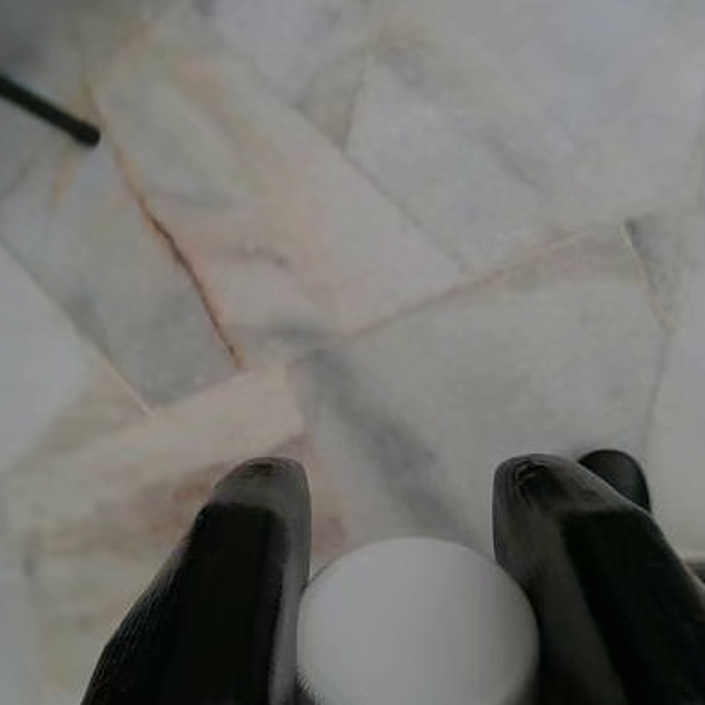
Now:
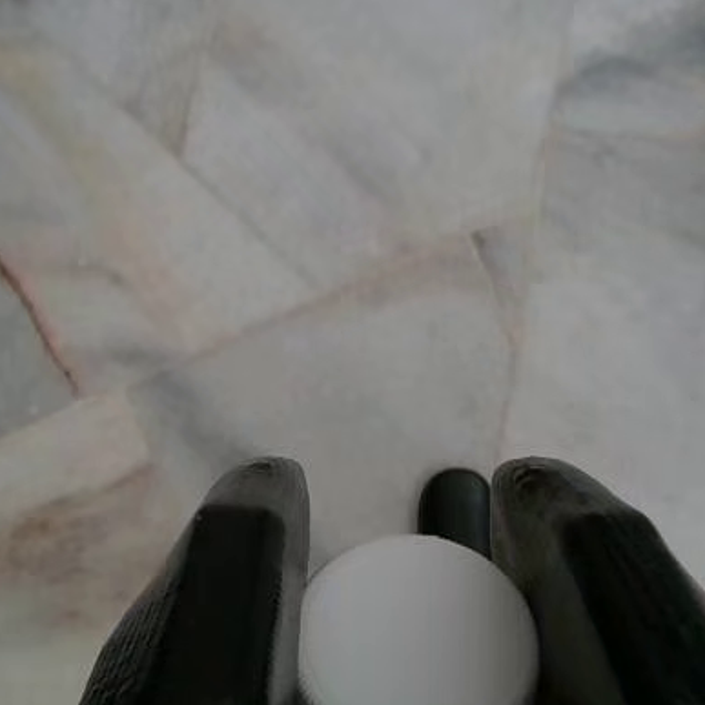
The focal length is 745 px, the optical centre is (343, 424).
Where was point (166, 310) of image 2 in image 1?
[325, 291]
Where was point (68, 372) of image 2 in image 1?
[232, 347]
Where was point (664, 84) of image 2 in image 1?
out of view
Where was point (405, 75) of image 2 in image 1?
[563, 71]
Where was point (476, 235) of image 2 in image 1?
[629, 223]
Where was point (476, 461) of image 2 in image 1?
[624, 443]
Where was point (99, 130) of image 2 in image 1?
[269, 127]
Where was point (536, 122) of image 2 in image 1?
[695, 114]
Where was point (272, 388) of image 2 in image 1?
[423, 366]
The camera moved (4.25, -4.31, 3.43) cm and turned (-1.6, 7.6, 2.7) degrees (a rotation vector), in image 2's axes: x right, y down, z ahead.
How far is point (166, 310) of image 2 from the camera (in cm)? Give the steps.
Same point in image 1: (325, 291)
Lens distortion: small
Without the rotation = (325, 291) rotated by (1.6, -7.6, -2.7) degrees = (218, 271)
Shift in x = 218 − 166 = 52 px
Pixels from centre = 218 − 343 = -125 px
Depth = (focal length × move right − pixels from centre × move ahead) ÷ shift = (745 × 4.25 − (-125) × 3.43) ÷ 52 = (3166.25 − (-428.75)) ÷ 52 = 3595 ÷ 52 = 69.1 cm
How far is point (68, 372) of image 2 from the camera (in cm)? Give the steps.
Same point in image 1: (232, 347)
Lens distortion: small
Without the rotation = (232, 347) rotated by (1.6, -7.6, -2.7) degrees = (124, 331)
Shift in x = 124 − 68 = 56 px
Pixels from centre = 124 − 343 = -219 px
Depth = (focal length × move right − pixels from centre × move ahead) ÷ shift = (745 × 4.25 − (-219) × 3.43) ÷ 56 = (3166.25 − (-751.17)) ÷ 56 = 3917.42 ÷ 56 = 70.0 cm
